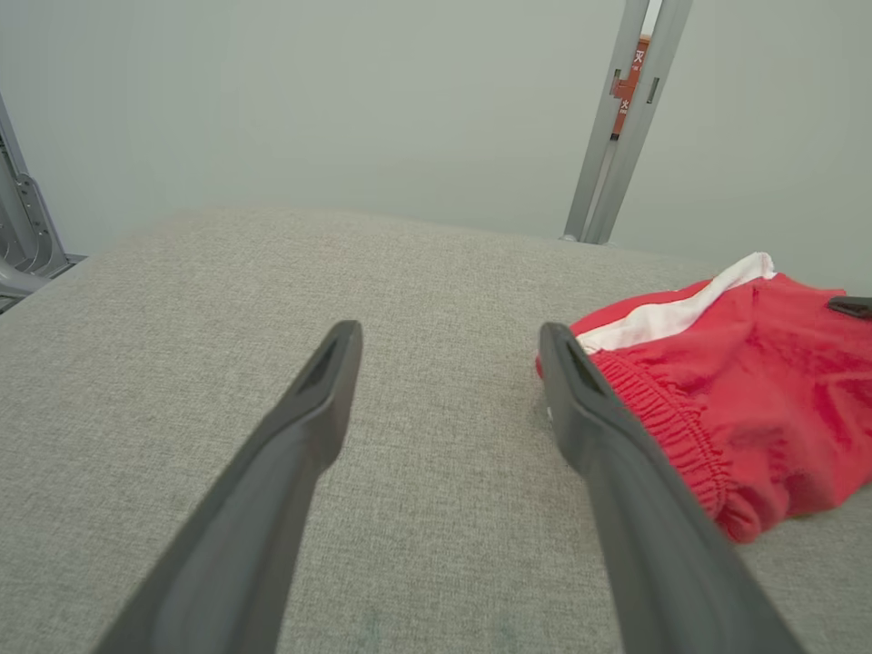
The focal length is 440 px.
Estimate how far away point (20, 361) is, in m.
0.254
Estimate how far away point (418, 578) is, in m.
0.176
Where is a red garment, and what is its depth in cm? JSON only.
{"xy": [758, 416], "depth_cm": 18.3}
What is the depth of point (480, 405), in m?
0.246
